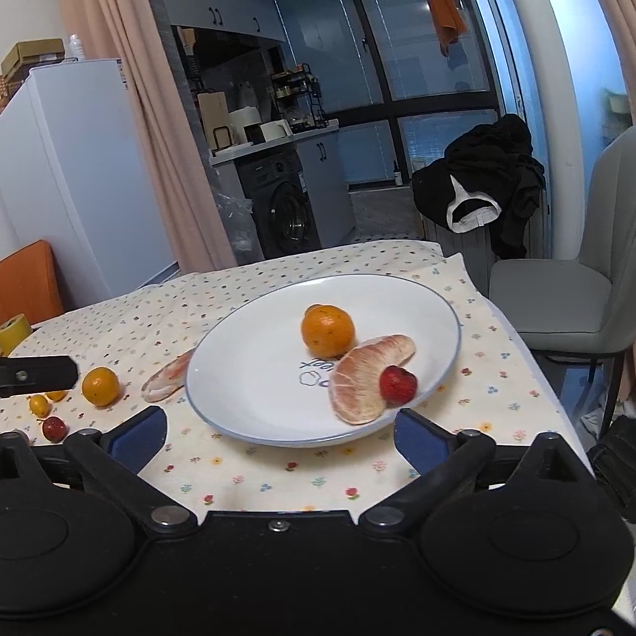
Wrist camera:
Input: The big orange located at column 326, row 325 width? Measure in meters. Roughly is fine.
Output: 0.04 m
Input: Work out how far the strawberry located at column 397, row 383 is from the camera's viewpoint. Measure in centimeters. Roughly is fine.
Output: 22 cm from the camera.
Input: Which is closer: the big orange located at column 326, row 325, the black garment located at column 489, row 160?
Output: I'd say the big orange.
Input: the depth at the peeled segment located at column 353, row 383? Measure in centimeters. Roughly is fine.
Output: About 24 cm from the camera.
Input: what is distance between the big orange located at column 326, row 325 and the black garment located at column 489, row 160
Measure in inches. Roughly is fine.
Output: It's about 38 in.
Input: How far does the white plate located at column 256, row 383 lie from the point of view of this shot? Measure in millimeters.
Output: The camera is 295 mm from the white plate located at column 256, row 383.
